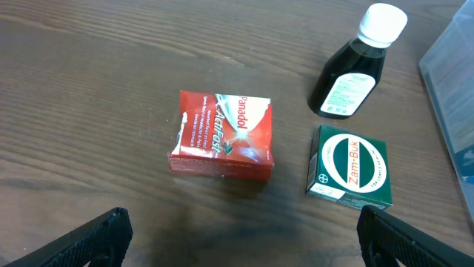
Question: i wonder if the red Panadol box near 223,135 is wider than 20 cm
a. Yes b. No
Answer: b

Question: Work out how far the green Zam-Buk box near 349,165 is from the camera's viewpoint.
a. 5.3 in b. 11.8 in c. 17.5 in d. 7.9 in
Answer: d

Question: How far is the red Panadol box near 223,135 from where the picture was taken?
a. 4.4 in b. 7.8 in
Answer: b

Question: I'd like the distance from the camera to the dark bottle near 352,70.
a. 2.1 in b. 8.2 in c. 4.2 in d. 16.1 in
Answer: b

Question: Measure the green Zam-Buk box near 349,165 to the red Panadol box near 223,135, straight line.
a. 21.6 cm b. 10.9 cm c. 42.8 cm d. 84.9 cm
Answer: b

